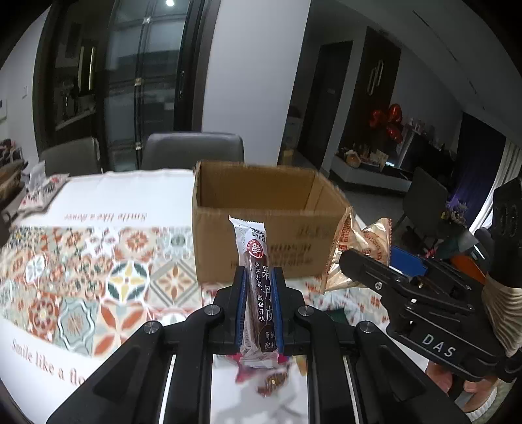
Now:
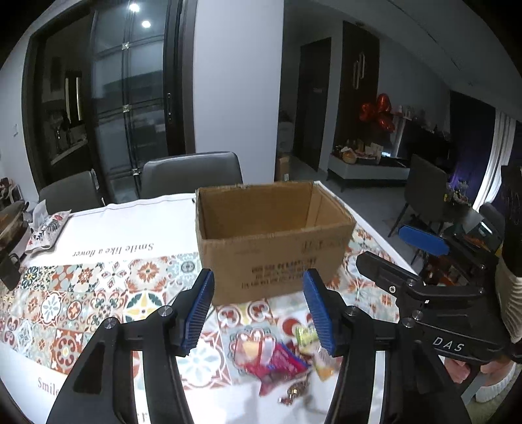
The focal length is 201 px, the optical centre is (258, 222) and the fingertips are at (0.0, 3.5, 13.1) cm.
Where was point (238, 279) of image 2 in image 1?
[228, 256]
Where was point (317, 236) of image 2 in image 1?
[315, 222]
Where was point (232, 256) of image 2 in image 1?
[226, 230]
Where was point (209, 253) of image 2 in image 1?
[203, 224]
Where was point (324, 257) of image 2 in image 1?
[318, 246]
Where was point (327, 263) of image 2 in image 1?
[320, 253]
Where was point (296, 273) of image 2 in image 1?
[288, 259]
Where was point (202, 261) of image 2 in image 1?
[193, 234]
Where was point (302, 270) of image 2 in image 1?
[295, 256]
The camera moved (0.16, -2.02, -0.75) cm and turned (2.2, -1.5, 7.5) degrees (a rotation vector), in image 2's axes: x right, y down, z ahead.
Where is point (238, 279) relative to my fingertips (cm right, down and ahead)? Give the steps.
In image 1: (228, 256)
Lens distortion: too large to triangulate
Depth ≈ 28.1 cm
Right of the camera ≈ -2.9 cm
Down from the camera ≈ 8.3 cm
From the fingertips = (right, down, depth) - fingertips = (-2.9, 8.3, 28.1) - (0.0, 3.5, 13.1) = (-2.9, 4.8, 15.0) cm
Between the fingers? no
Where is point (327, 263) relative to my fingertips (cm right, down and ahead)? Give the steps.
In image 1: (320, 253)
Lens distortion: too large to triangulate
Depth ≈ 31.5 cm
Right of the camera ≈ 11.4 cm
Down from the camera ≈ 6.9 cm
From the fingertips = (right, down, depth) - fingertips = (11.4, 6.9, 31.5) - (0.0, 3.5, 13.1) = (11.4, 3.4, 18.4) cm
Between the fingers? no
